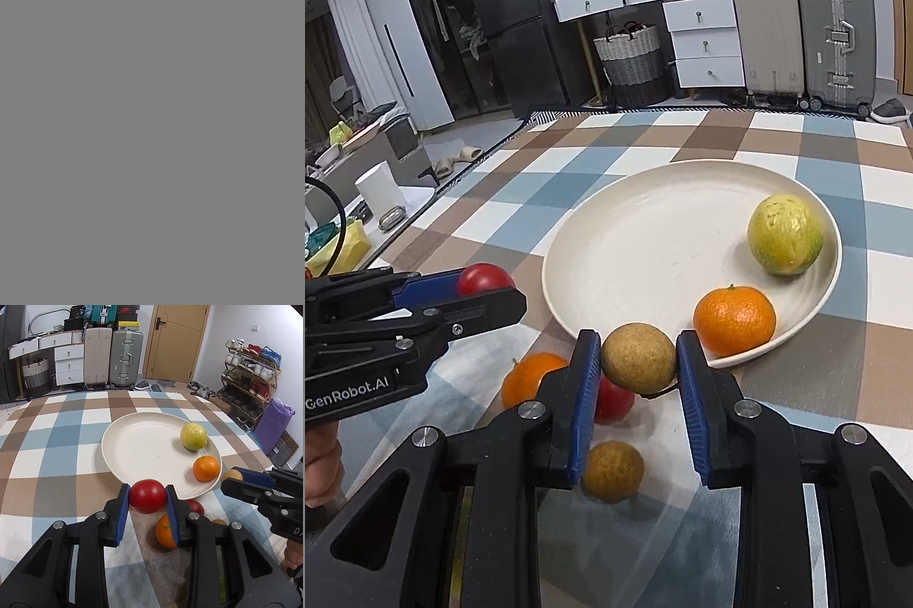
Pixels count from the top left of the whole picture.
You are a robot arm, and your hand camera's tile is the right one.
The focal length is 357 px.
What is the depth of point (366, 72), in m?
2.388
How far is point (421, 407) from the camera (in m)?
0.196
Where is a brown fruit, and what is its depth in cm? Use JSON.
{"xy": [638, 357], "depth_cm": 10.7}
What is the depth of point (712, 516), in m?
0.122
